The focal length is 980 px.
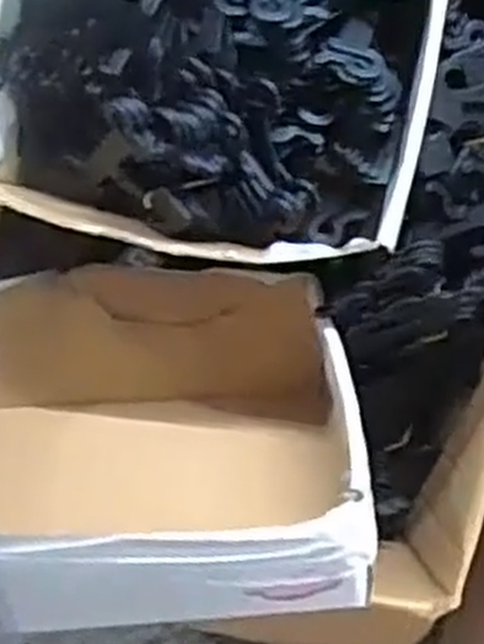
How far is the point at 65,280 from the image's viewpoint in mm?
610

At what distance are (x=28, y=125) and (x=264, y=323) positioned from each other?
7.34 inches

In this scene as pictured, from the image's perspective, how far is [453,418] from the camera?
67.5 cm

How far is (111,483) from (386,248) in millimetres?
253

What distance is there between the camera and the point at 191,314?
2.052 ft

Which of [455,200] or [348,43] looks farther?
[455,200]

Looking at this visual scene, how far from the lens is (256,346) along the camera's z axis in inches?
24.78

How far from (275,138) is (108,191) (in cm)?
10.1

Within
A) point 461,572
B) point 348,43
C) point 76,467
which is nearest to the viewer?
point 348,43

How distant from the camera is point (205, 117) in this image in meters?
0.493

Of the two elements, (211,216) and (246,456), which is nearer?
(211,216)

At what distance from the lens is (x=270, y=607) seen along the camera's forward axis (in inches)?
19.30

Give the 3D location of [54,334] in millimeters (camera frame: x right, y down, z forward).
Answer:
(-115, 7, 617)

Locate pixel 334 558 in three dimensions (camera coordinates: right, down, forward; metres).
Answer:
(0.044, 0.113, 0.466)

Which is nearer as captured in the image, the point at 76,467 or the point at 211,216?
the point at 211,216

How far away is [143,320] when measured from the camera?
0.625 metres

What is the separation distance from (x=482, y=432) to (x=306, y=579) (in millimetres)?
172

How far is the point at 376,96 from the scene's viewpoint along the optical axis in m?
0.518

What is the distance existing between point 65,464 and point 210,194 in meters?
0.216

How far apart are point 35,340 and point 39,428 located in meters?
0.058

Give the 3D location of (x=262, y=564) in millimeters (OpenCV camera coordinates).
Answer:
(10, 114, 464)

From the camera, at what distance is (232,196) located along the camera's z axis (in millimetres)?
528

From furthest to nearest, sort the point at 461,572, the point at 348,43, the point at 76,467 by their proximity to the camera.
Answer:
the point at 76,467 → the point at 461,572 → the point at 348,43
